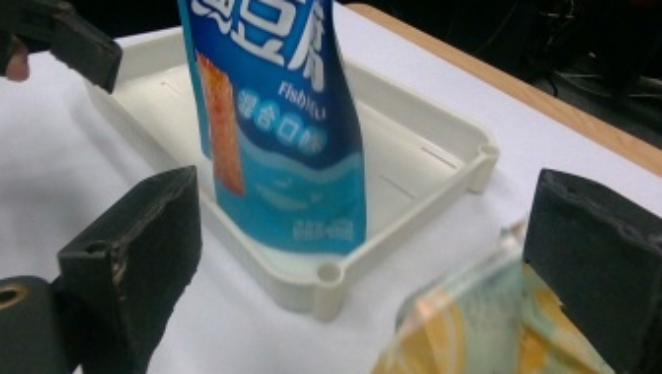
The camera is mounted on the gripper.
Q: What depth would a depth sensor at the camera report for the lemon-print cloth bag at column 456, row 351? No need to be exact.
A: Approximately 13 centimetres.
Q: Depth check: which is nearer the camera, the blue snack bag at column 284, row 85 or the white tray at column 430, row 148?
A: The blue snack bag.
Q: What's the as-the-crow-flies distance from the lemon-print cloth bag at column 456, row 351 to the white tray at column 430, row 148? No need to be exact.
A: Approximately 25 centimetres.
